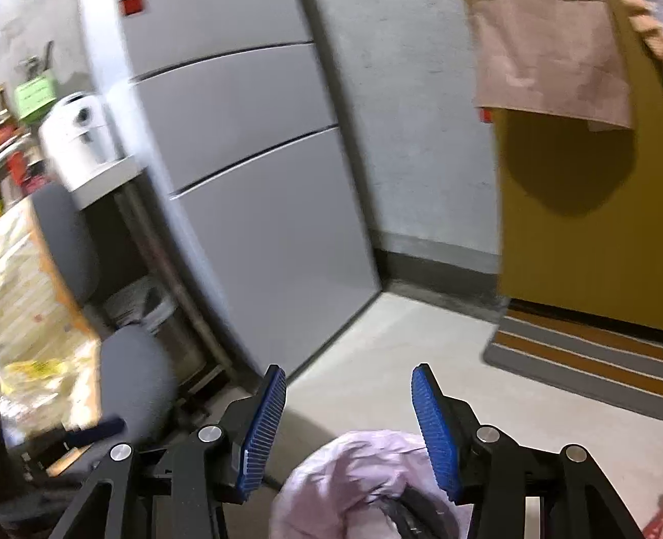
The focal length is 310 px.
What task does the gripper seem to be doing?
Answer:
It may be putting something into, or taking something out of, the plastic-lined container below it, though the photo alone doesn't make this certain.
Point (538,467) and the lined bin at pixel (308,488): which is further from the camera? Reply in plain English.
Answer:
From the camera's viewpoint, the farther of point (538,467) and the lined bin at pixel (308,488) is the lined bin at pixel (308,488).
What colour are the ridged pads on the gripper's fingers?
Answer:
The ridged pads are blue.
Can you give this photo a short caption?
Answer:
Robot gripper above a plastic-lined container indoors
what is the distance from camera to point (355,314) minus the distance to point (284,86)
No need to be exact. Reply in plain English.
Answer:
Point (355,314) is more remote from the camera than point (284,86) by 370 mm.
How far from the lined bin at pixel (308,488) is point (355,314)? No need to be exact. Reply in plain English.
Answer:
distance from point (355,314) to the lined bin at pixel (308,488) is roughly 730 mm
